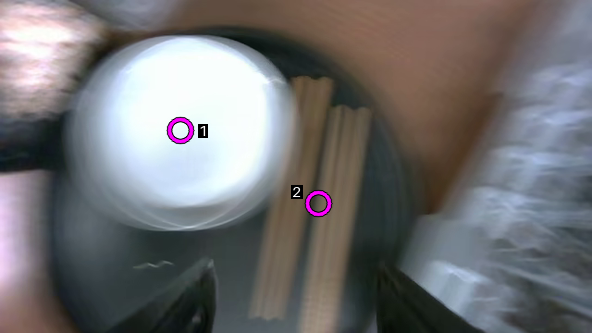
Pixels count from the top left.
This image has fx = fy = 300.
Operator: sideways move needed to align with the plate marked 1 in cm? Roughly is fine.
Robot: left 12 centimetres
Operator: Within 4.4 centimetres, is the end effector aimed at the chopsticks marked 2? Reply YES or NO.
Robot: NO
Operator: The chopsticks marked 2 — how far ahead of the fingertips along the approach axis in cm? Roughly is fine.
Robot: 19 centimetres
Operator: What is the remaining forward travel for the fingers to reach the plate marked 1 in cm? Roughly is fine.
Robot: 22 centimetres
